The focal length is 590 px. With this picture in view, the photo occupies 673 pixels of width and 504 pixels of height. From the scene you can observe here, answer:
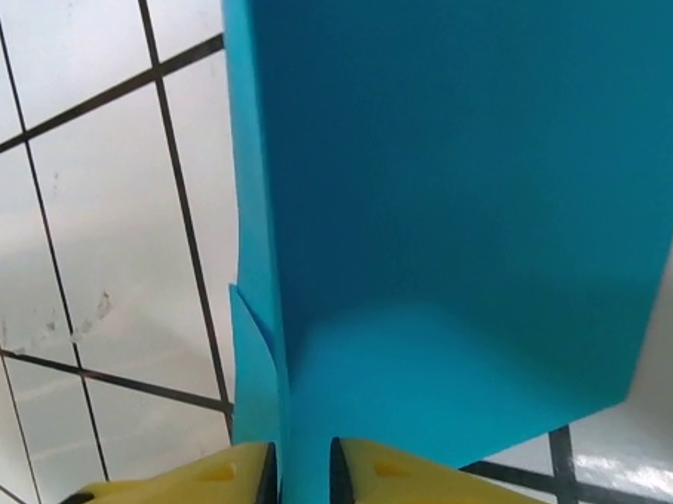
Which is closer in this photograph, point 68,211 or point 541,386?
point 541,386

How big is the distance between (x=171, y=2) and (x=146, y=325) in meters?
0.104

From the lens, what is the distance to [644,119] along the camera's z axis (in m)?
0.088

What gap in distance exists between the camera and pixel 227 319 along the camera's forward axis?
0.165 m

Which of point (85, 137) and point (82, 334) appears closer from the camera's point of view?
point (85, 137)

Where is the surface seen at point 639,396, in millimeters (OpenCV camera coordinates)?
(49, 23, 98)

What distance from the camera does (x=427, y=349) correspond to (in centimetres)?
11.2

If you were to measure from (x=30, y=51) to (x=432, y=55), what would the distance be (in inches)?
6.86

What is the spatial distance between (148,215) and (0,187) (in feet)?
0.399

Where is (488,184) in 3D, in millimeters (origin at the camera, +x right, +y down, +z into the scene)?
(25, -11, 100)

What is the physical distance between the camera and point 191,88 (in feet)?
0.503

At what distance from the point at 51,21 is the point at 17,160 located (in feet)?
0.232

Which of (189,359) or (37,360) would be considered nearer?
(189,359)

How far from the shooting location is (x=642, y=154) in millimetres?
89

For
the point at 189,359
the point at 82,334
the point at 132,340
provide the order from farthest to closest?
1. the point at 82,334
2. the point at 132,340
3. the point at 189,359

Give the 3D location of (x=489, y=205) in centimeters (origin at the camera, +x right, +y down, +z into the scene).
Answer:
(2.6, -0.8, 10.0)

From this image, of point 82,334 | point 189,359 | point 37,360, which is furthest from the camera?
point 37,360

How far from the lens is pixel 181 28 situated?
5.93 inches

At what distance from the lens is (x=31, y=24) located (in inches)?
7.98

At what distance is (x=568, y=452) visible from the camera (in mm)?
108

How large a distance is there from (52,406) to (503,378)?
24.1 cm

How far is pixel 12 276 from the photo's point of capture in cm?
27.0
